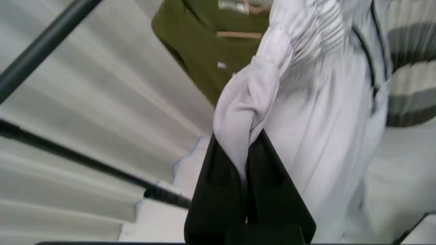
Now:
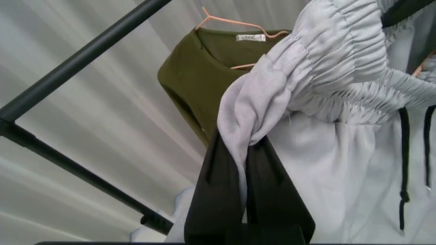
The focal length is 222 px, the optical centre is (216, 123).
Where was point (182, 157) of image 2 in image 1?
[176, 128]
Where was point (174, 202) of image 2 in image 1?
[172, 170]
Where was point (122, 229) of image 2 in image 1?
[125, 201]
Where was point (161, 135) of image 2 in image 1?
[151, 108]
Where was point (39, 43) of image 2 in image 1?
[0, 19]
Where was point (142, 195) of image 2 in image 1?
[141, 169]
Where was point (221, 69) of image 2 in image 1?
[209, 37]
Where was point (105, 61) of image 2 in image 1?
[79, 35]
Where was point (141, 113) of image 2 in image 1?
[128, 88]
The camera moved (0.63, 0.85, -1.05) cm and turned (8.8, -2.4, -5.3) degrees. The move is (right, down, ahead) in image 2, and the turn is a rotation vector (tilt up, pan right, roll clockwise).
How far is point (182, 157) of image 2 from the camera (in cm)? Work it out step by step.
In image 1: (176, 128)
Lens distortion: small
With the camera's turn undone = (176, 128) rotated by (-8.8, 2.4, 5.3) degrees = (183, 159)
Disparity in y = 159 - 157 = 2 px, too small to triangulate
Estimated depth: about 140.2 cm
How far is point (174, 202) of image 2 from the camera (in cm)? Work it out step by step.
In image 1: (172, 170)
Lens distortion: small
With the camera's turn undone = (172, 170) rotated by (-8.8, 2.4, 5.3) degrees = (174, 202)
Disparity in x = 174 - 174 = 0 px, too small to triangulate
Estimated depth: about 151.6 cm
